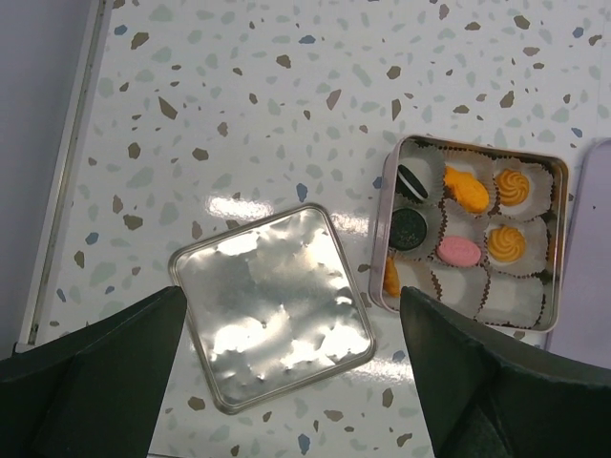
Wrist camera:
> Would light from a torch held at the pink cookie have to travel right or left across the picture to reach the tin lid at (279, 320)?
Left.
> Suppose someone nudged the pink cookie farther from the gripper. In the camera's view, would it shift right or left?
Right.
